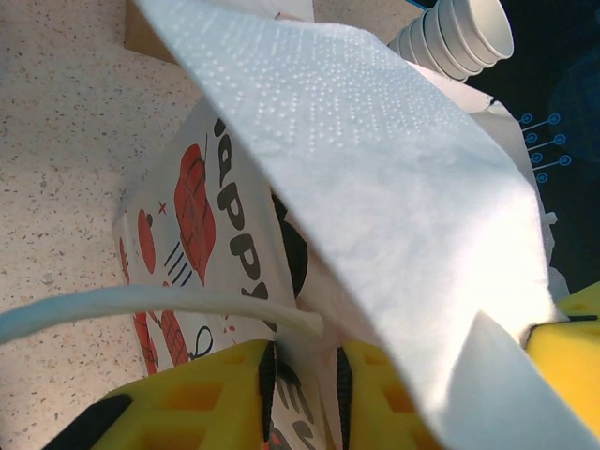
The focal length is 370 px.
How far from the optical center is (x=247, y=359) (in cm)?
7.7

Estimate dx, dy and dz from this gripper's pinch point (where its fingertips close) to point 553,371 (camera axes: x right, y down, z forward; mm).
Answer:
(66, 5, 2)

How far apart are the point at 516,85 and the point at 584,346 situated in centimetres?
70.9

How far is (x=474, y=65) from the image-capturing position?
37.0cm

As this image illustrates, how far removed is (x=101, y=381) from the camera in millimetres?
268

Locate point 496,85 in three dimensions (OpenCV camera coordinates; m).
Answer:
(0.371, -0.262, 0.683)

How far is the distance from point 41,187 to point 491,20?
0.44 metres

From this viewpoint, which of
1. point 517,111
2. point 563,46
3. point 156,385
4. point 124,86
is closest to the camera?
point 156,385

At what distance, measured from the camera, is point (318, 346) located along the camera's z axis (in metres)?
0.09

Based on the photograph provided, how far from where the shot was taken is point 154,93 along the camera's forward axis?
0.34 m

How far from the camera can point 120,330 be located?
11.12 inches

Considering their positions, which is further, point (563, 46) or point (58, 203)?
point (563, 46)

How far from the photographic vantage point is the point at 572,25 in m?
0.59

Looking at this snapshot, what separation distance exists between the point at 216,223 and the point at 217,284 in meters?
0.02

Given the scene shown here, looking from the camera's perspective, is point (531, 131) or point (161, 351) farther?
point (531, 131)

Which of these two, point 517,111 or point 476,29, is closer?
point 476,29

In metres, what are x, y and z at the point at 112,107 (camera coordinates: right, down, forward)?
(-0.162, -0.101, 0.313)

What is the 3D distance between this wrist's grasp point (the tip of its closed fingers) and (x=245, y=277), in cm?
3.1

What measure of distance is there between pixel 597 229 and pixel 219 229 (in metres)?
0.67

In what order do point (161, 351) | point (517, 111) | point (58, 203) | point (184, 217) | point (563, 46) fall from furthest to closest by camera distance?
point (517, 111) > point (563, 46) > point (58, 203) > point (161, 351) > point (184, 217)

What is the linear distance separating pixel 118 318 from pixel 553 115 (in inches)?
27.87

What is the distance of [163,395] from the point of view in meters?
0.06

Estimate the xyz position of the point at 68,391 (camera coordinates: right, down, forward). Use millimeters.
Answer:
(-164, 118, 256)

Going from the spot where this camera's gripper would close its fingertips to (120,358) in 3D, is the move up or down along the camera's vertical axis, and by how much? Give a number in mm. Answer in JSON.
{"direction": "down", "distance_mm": 69}

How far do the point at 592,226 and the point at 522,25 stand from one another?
368mm

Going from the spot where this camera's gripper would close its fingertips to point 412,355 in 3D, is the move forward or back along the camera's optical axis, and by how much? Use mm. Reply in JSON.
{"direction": "back", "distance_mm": 38}

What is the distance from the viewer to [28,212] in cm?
26.3
